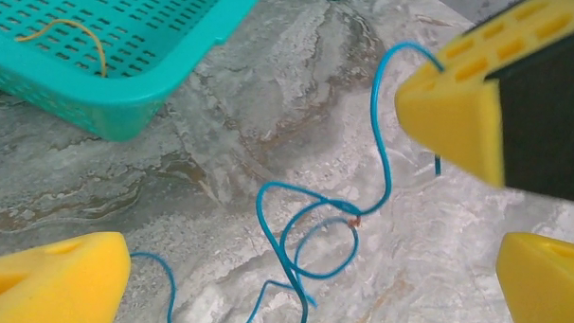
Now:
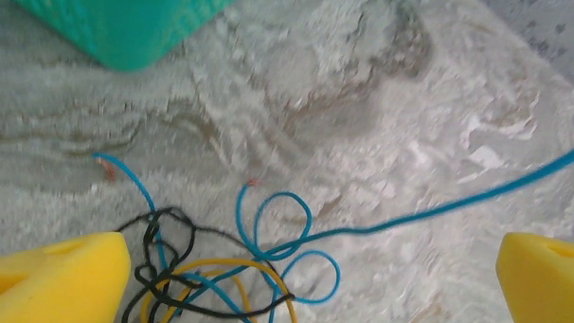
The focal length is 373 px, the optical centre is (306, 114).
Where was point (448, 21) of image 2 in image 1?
[400, 23]
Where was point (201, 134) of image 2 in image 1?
[191, 179]
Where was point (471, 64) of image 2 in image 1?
[424, 61]
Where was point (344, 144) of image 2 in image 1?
[311, 161]
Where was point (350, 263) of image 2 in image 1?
[325, 260]
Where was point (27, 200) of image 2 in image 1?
hidden
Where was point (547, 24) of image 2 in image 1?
[499, 2]
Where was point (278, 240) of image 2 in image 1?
[264, 252]
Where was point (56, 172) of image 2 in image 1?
[85, 232]
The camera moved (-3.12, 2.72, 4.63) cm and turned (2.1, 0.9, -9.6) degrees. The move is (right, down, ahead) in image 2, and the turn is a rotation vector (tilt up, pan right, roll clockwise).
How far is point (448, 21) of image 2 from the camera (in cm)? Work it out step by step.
In image 1: (400, 23)
Lens distortion: small
Without the rotation = (400, 23) rotated by (-2.1, -0.9, 9.6) degrees = (406, 54)
Parallax in x = 406 - 448 = -42 px
Pixels from centre = 406 - 306 = 100 px
Depth = (focal length * move right - pixels from centre * move ahead) / parallax = (373 * (-3.12) - 100 * 4.63) / (-42) = (-1163.76 - 463) / (-42) = -1626.76 / (-42) = 38.7 cm
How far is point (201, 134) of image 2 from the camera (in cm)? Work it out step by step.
In image 1: (191, 179)
Lens distortion: small
Without the rotation = (191, 179) rotated by (-2.1, -0.9, 9.6) degrees = (173, 173)
Parallax in y = 173 - 134 = 39 px
Pixels from centre = 173 - 114 = 59 px
Depth = (focal length * move down - pixels from centre * move ahead) / parallax = (373 * 2.72 - 59 * 4.63) / 39 = (1014.56 - 273.17) / 39 = 741.39 / 39 = 19.0 cm
